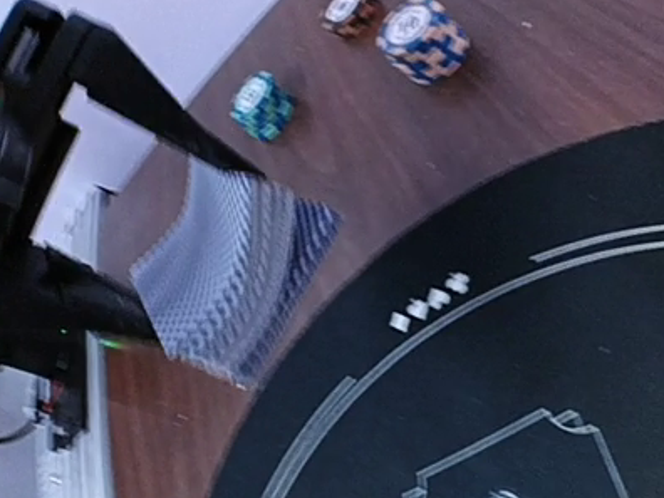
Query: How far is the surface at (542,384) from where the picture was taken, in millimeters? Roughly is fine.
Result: Roughly 193 mm.
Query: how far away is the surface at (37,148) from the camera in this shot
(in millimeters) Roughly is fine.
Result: Around 159 mm.
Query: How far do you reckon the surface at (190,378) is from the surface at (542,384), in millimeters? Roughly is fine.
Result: My estimate is 239 mm.
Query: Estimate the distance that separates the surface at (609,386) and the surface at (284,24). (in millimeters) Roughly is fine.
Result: They're about 395 mm apart.
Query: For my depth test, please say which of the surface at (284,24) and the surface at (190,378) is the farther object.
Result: The surface at (284,24) lies farther out.
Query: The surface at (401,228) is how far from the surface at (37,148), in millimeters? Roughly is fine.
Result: Approximately 172 mm.
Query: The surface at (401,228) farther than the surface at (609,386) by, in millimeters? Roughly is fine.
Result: Looks like 101 mm.
